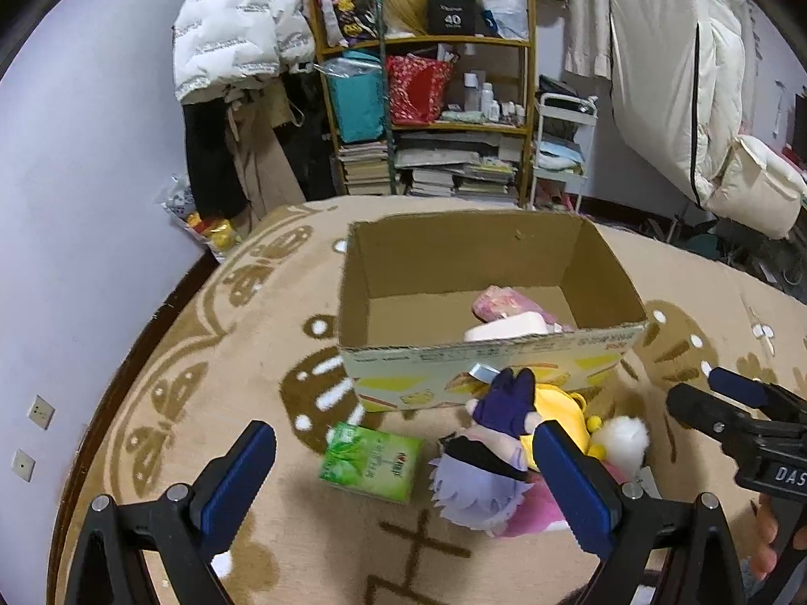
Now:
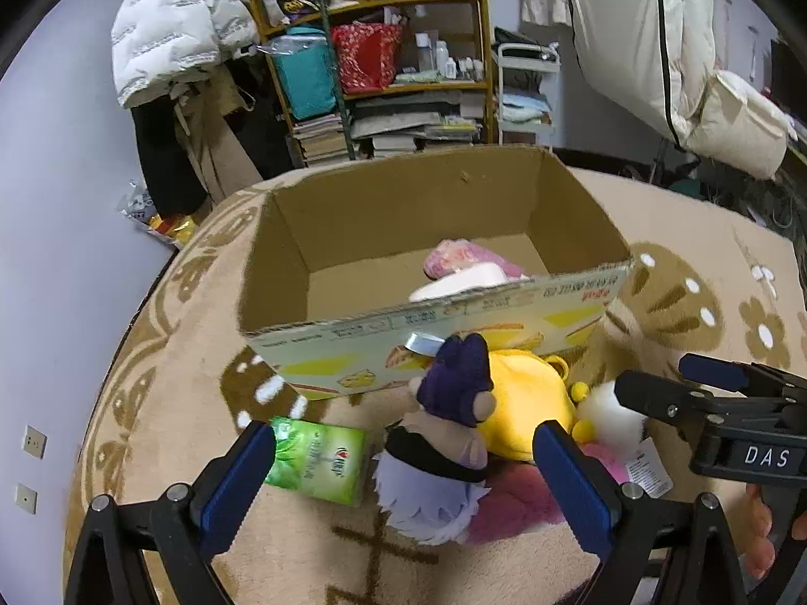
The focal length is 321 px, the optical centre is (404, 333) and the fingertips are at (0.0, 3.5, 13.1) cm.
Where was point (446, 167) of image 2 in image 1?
[504, 224]
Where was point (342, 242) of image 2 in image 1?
[405, 276]
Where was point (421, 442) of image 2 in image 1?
[481, 448]
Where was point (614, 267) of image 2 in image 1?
[632, 325]
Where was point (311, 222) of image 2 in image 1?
[383, 256]
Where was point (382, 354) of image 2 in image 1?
[447, 378]
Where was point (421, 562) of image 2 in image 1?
[456, 555]
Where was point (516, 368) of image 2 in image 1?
[548, 399]
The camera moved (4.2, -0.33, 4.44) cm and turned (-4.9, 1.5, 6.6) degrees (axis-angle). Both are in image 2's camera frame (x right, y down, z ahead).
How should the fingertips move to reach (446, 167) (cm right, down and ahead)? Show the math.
In image 1: (504, 224)
Lens distortion: too large to triangulate
Depth by eye ~ 24.0 cm
Right of the camera ~ 3.5 cm
Down from the camera ~ -13.9 cm
From the fingertips = (right, down, depth) - fingertips = (3.5, -13.9, 24.0) - (0.0, 3.5, 13.1) = (3.5, -17.4, 10.9) cm
Between the fingers? no
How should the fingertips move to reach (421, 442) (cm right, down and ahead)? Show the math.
In image 1: (481, 448)
Lens distortion: too large to triangulate
Depth by eye ~ 14.9 cm
Right of the camera ~ 0.8 cm
Down from the camera ~ 5.3 cm
From the fingertips = (right, down, depth) - fingertips = (0.8, 5.3, 14.9) - (0.0, 3.5, 13.1) = (0.8, 1.8, 1.8) cm
Between the fingers? no
